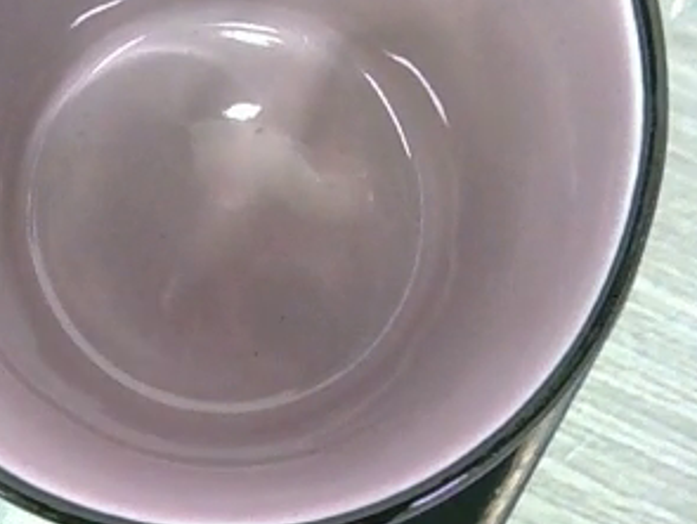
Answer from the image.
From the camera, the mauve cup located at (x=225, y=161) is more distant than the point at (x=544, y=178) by 2.4 cm.
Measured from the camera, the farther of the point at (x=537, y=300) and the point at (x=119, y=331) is the point at (x=119, y=331).
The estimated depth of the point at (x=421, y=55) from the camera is 12.8 cm.
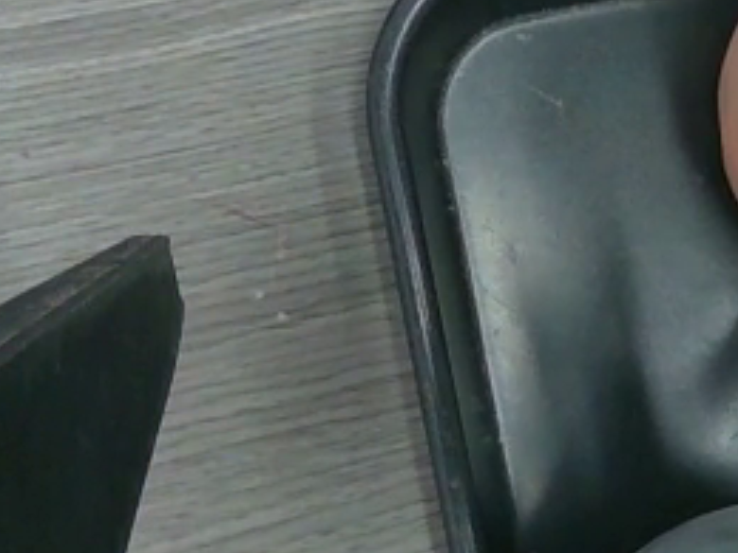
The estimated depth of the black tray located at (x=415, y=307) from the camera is 21.6 cm.
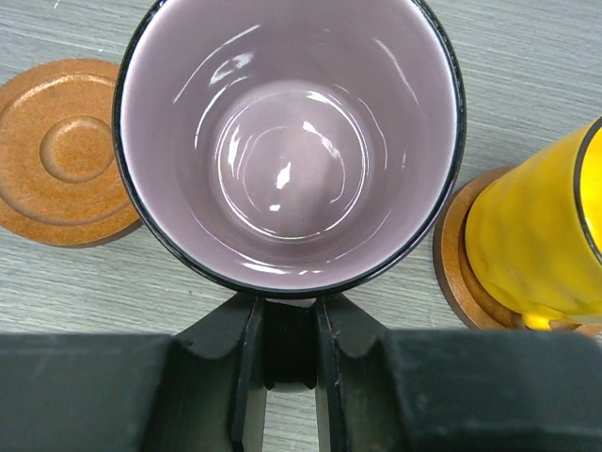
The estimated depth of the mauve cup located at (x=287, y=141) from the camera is 13.4 cm.
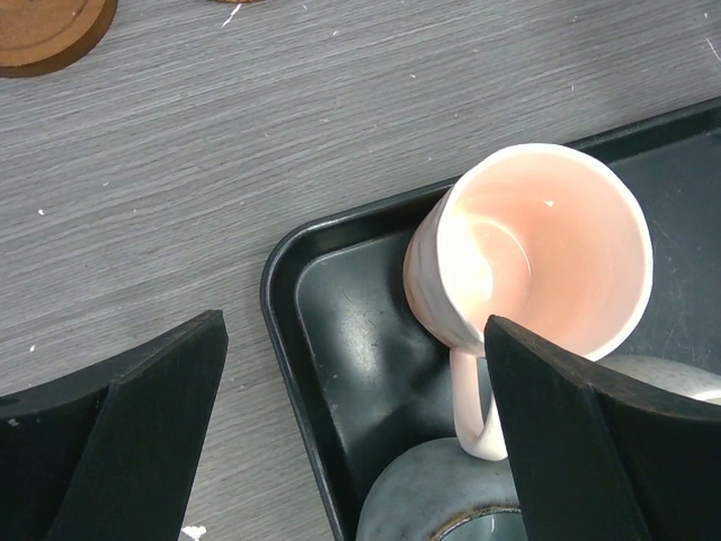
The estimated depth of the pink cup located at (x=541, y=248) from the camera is 23.2 cm.
